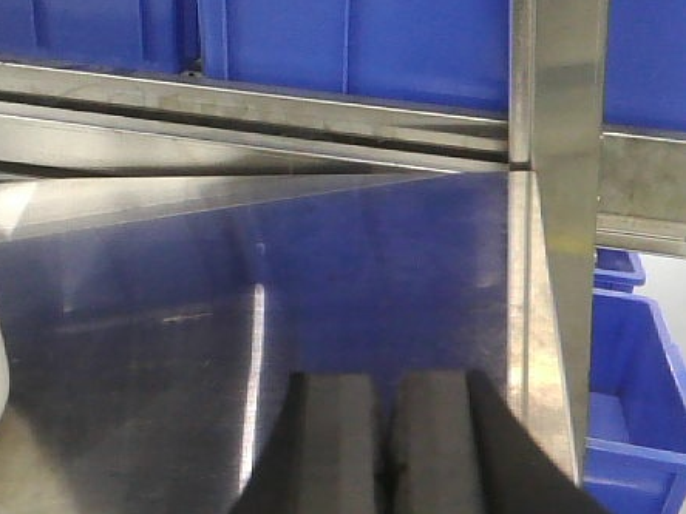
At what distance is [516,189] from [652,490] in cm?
69.2

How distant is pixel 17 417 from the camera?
12.78 inches

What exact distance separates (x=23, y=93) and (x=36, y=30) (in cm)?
7.8

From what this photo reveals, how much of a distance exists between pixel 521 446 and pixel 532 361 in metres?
0.260

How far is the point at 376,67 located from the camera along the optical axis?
582 millimetres

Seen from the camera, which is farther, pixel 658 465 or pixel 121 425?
pixel 658 465

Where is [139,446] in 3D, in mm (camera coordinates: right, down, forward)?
(-78, 73, 306)

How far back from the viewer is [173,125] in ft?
2.026

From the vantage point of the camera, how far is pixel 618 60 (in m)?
0.545

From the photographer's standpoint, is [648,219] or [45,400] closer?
[45,400]

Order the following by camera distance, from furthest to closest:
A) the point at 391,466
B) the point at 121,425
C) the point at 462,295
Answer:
1. the point at 462,295
2. the point at 121,425
3. the point at 391,466

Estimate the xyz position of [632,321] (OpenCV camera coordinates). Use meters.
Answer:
(0.506, 0.114, 1.318)

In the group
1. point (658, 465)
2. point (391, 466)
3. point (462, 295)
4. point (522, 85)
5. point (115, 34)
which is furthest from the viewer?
point (658, 465)

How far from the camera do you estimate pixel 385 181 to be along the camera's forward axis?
0.556 metres

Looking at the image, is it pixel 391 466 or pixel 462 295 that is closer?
pixel 391 466

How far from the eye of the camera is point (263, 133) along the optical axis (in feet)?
1.980

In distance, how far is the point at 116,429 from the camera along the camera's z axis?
0.314 metres

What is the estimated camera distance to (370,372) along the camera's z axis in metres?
0.348

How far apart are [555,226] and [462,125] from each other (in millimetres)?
102

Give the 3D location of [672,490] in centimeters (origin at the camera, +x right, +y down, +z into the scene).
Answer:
(43.4, 30.7, 100.5)

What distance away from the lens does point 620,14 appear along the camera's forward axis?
20.74 inches

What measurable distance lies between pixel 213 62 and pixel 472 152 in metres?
0.221

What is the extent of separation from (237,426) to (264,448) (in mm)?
232
